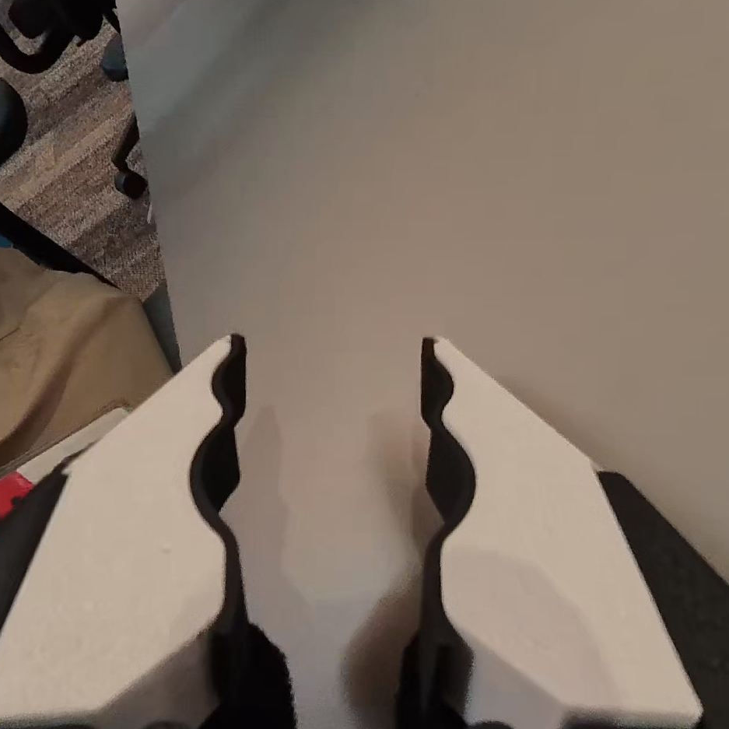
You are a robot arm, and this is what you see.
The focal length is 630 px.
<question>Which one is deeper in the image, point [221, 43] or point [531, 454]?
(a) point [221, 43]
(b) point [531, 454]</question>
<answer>(a) point [221, 43]</answer>
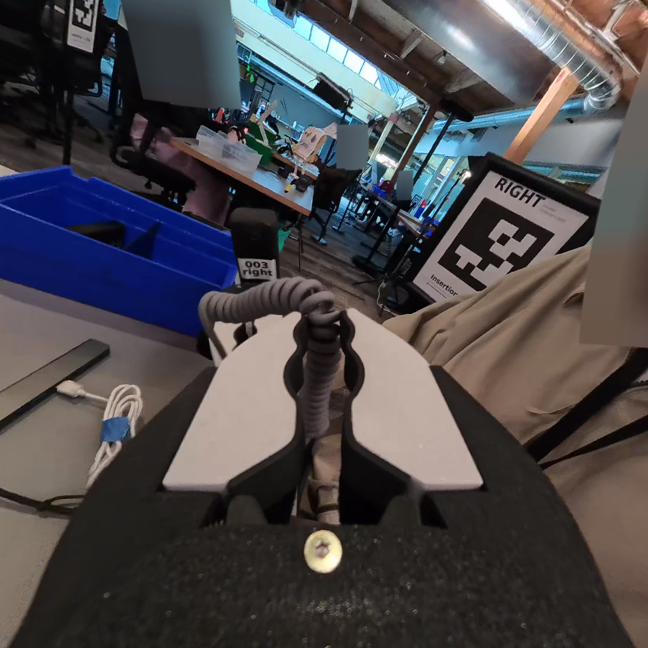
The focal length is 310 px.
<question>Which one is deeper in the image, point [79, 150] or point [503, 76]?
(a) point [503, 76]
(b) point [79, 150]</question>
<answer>(a) point [503, 76]</answer>
